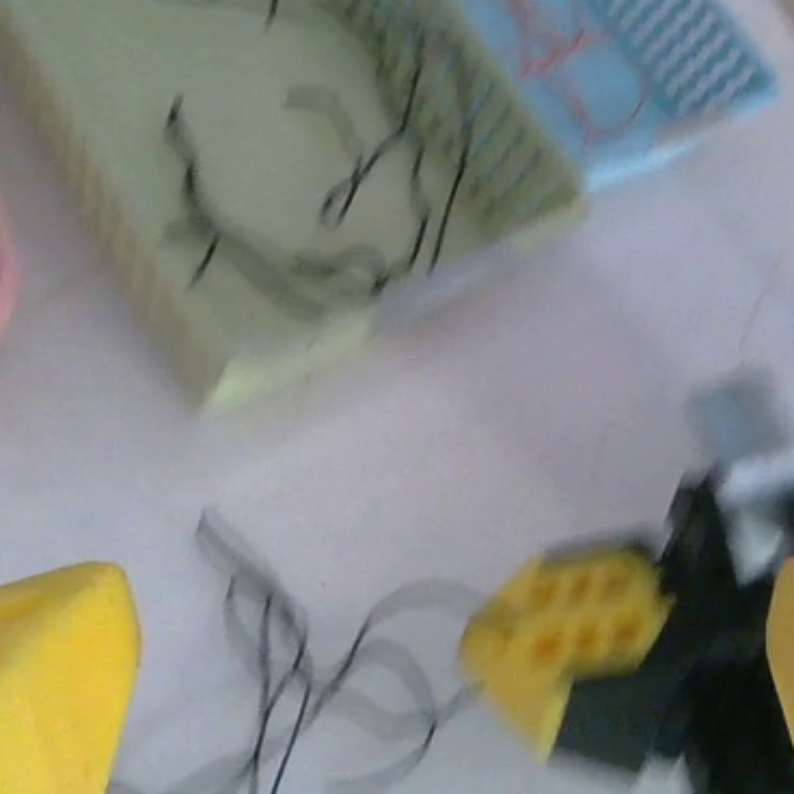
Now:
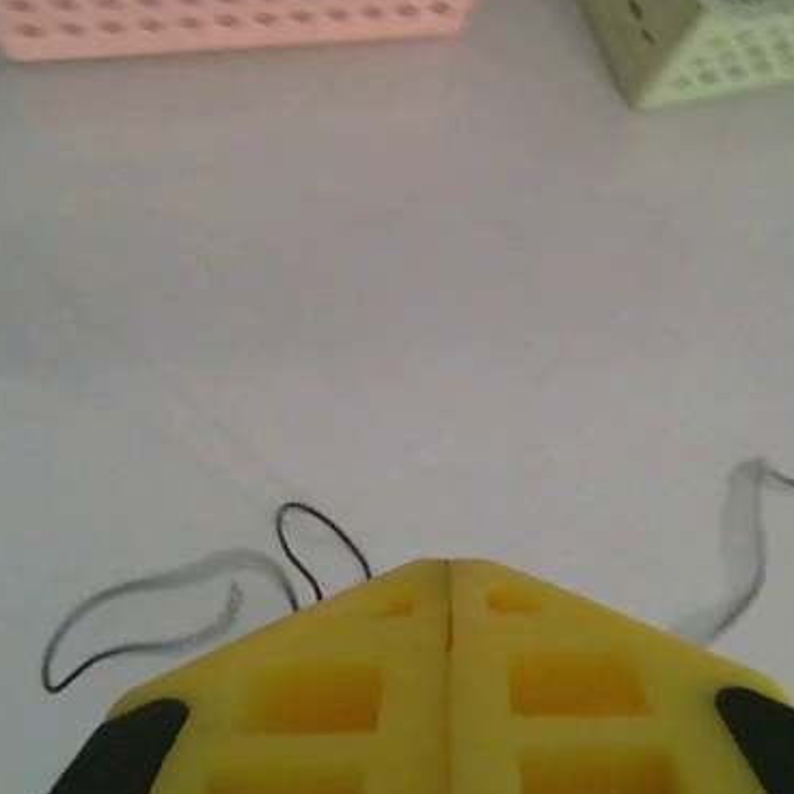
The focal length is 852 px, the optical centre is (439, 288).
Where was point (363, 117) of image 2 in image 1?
out of view
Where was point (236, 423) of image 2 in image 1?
out of view
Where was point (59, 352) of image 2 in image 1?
out of view
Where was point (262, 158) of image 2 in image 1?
out of view
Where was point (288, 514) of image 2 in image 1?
out of view
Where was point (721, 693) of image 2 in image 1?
on the gripper
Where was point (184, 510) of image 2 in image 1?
out of view
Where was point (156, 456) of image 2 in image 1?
out of view
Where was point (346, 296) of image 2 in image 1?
out of view
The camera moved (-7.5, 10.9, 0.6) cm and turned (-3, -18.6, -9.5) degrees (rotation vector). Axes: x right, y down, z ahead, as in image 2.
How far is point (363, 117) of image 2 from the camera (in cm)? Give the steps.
Match in image 1: out of view, so can't triangulate
Depth by eye ≈ 35.8 cm
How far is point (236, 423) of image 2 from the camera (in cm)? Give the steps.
Match in image 1: out of view, so can't triangulate
Depth by eye ≈ 30.3 cm
